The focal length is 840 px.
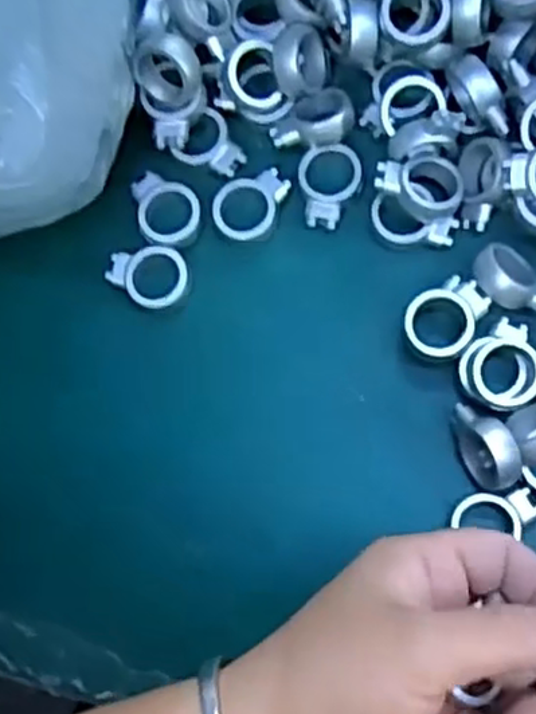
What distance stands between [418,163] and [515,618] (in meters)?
0.180

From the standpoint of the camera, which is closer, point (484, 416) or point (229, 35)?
point (484, 416)

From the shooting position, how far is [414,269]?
33.6cm

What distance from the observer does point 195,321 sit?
0.354 meters

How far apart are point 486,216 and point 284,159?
3.38 inches

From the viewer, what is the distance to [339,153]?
343mm

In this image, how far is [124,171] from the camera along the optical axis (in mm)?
353

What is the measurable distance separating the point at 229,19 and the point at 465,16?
94 millimetres

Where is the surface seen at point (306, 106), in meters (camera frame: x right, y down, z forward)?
(0.016, -0.101, 0.350)

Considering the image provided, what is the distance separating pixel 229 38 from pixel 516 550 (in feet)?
0.745

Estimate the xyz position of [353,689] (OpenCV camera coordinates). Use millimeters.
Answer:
(24, 91, 226)

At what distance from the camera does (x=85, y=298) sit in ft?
1.191

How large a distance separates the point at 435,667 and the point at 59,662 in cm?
16.5

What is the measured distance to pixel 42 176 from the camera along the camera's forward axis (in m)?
0.280

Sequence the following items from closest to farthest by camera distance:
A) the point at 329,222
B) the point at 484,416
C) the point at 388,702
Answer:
the point at 388,702 < the point at 484,416 < the point at 329,222

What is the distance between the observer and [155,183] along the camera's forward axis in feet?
1.166

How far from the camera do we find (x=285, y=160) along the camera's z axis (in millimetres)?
352

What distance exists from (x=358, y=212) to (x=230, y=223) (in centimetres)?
5.2

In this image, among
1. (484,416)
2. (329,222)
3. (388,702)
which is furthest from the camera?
(329,222)

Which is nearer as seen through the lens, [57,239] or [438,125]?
[438,125]

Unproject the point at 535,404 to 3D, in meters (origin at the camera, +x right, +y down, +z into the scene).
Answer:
(0.100, 0.018, 0.310)

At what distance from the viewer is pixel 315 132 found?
342mm

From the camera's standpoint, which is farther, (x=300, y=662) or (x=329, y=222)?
(x=329, y=222)
